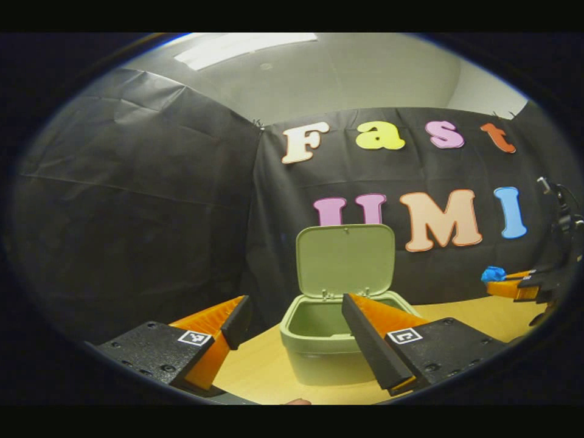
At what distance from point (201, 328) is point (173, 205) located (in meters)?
0.66

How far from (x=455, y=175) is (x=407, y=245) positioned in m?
0.43

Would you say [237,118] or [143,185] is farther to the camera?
[237,118]

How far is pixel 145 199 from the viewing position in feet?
1.65

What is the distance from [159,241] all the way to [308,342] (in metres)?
0.59

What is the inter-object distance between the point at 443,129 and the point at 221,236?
1.26 meters

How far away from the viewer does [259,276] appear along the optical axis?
100.9cm

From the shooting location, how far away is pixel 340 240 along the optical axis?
1.212 ft

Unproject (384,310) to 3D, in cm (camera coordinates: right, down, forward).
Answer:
(6.2, 7.0, 10.4)

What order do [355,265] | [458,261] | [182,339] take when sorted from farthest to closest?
[458,261]
[355,265]
[182,339]

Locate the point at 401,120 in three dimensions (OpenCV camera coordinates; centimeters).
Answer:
(57.8, -59.9, 77.4)

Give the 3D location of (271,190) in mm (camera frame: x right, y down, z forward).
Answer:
(-116, -177, 1041)

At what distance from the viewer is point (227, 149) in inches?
36.07

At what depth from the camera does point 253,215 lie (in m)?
1.03

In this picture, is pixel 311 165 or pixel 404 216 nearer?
pixel 404 216

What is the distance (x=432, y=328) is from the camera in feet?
0.20

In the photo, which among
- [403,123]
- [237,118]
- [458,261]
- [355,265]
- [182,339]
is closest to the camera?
[182,339]

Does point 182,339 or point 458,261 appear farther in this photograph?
point 458,261

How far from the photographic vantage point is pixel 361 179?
812 millimetres

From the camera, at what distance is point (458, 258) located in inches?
22.51

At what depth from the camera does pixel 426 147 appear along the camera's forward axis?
68.5 cm

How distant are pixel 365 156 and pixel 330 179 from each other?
222 mm

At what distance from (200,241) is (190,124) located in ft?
1.94
